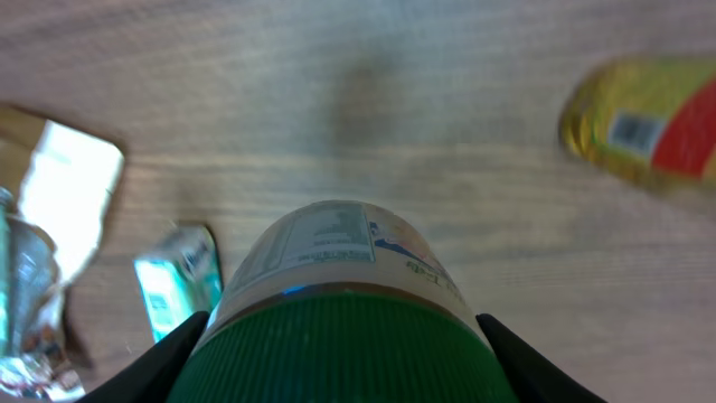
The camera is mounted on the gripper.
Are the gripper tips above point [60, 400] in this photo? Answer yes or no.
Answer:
Yes.
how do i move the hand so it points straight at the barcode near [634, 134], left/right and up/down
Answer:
130 millimeters to the right, then 29 millimeters up.
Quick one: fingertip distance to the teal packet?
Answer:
Roughly 156 millimeters.
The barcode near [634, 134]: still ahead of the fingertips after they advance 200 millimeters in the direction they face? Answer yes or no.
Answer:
No.
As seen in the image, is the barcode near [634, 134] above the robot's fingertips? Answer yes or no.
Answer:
Yes.
